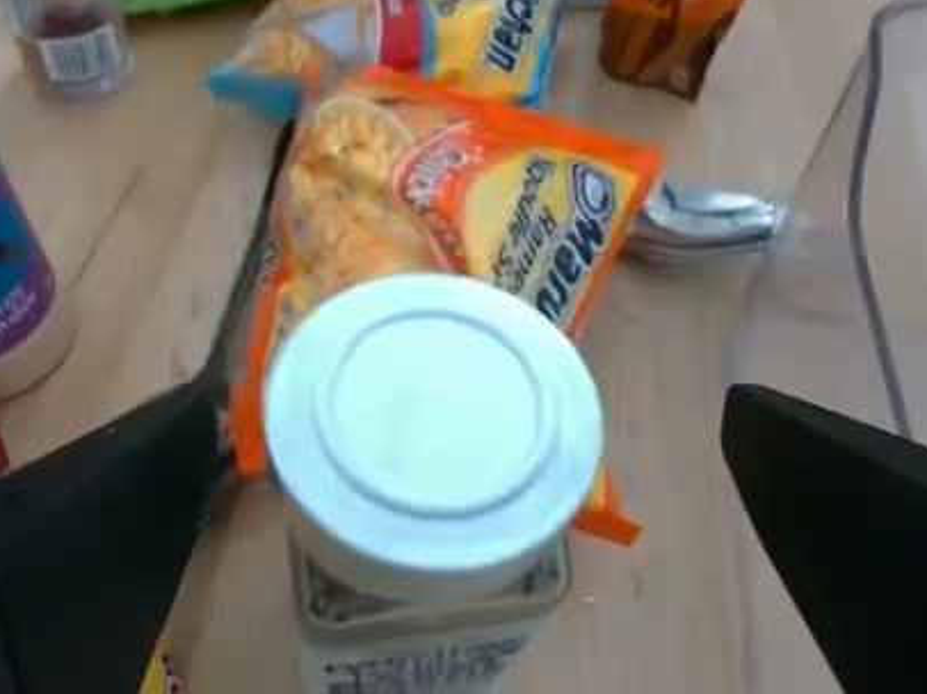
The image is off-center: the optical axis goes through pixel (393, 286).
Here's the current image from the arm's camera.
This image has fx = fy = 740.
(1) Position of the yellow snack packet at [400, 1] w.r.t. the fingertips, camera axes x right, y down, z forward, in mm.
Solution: (-9, -120, 153)
